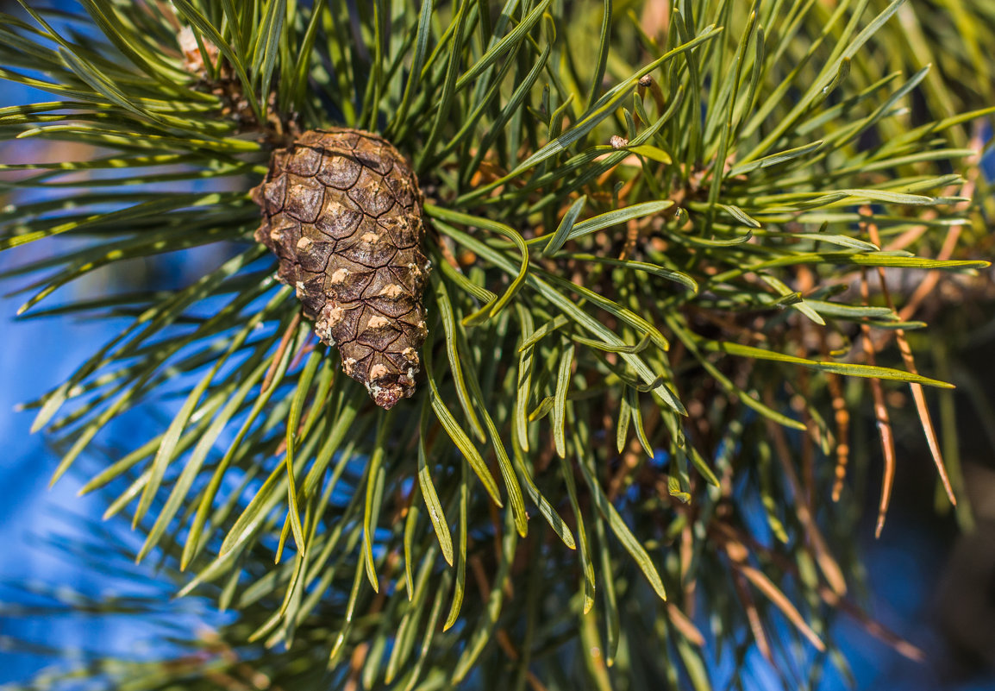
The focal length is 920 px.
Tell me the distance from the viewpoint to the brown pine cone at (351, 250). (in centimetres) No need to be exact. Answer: 14 cm
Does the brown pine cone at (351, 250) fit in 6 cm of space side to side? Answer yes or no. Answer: Yes
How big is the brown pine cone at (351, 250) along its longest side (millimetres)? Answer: 44 mm
